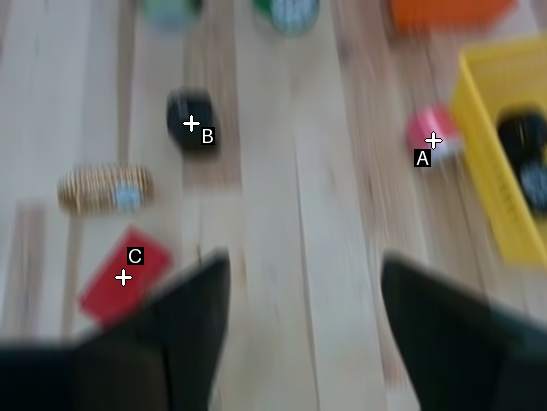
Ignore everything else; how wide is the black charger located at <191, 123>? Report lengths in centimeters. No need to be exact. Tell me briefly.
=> 4 centimeters wide.
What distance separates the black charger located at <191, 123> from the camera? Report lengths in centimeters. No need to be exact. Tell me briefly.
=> Depth: 26 centimeters.
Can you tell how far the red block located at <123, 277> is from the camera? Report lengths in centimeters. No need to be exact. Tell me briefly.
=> About 25 centimeters.
